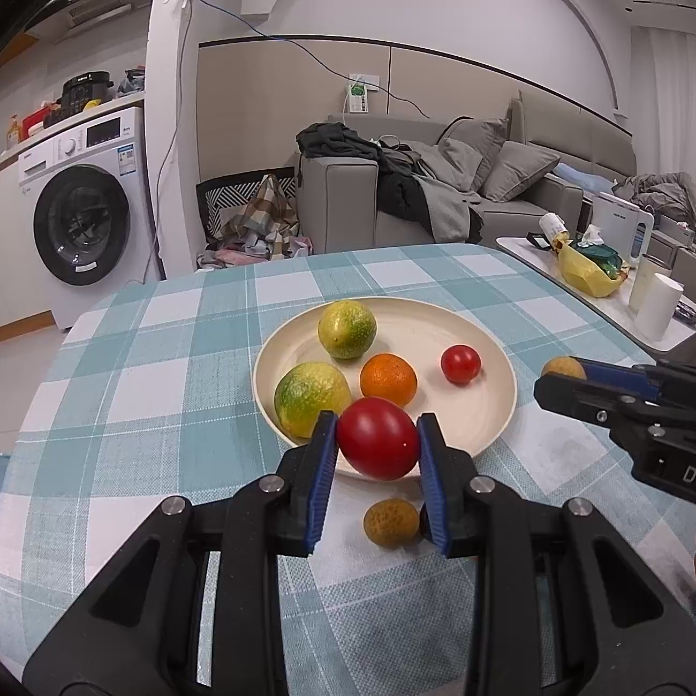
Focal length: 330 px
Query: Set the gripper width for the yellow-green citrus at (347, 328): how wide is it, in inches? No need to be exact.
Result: ~2 inches
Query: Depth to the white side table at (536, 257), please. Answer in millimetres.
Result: ~795 millimetres
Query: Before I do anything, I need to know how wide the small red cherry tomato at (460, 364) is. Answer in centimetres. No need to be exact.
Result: ~3 centimetres
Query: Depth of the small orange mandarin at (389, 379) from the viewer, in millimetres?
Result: ~217 millimetres
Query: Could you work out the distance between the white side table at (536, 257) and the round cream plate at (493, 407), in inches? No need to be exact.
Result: ~28 inches
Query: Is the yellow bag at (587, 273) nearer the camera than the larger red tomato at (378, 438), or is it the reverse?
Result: the larger red tomato
